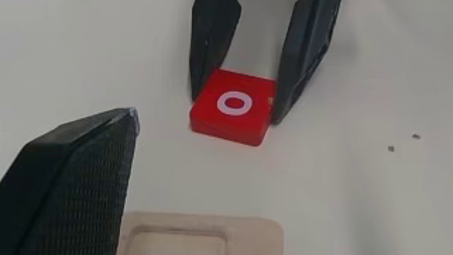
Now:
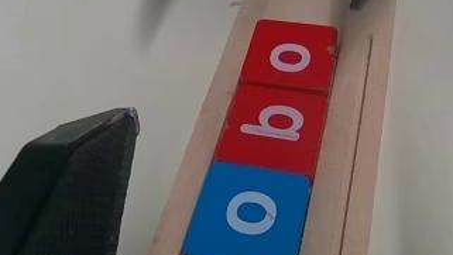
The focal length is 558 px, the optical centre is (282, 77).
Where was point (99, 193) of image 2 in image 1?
on the gripper
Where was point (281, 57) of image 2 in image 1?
moved
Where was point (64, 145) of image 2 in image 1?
on the gripper
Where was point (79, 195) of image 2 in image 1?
on the gripper
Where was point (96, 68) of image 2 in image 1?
out of view
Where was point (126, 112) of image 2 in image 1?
on the gripper
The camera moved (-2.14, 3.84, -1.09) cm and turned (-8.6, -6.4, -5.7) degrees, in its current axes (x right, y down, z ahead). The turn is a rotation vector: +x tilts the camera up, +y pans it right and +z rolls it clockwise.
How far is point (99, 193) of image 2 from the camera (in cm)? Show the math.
Same point in image 1: it moves with the camera, so can't triangulate
Estimated depth ≈ 8.4 cm
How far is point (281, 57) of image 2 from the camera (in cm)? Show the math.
Same point in image 1: it moved, so can't triangulate
Estimated depth ≈ 18.3 cm
